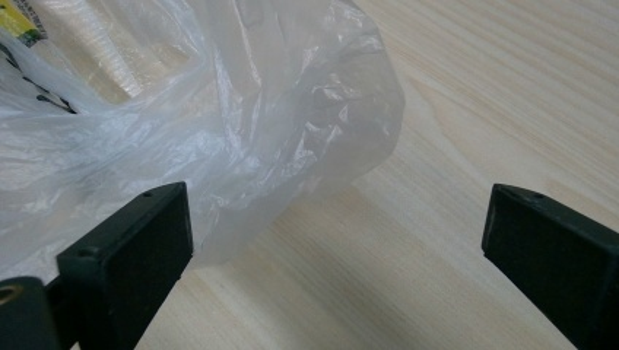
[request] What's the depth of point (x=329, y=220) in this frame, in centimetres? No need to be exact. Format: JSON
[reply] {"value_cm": 16}
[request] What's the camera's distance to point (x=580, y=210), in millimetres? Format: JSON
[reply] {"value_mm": 153}
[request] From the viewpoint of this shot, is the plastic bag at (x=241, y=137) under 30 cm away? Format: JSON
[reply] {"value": true}
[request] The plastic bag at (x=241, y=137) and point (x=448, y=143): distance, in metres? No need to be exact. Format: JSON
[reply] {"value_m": 0.11}
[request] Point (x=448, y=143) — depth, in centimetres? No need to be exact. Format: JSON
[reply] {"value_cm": 17}
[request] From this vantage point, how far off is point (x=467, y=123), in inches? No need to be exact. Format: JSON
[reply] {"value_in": 7}
